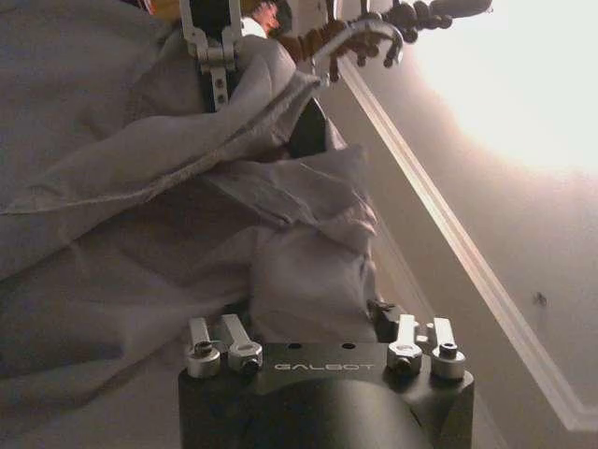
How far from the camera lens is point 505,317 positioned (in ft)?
6.20

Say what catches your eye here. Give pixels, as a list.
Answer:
- shirt (299, 272)

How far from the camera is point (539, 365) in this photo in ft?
5.89

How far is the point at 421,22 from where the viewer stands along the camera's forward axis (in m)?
0.96
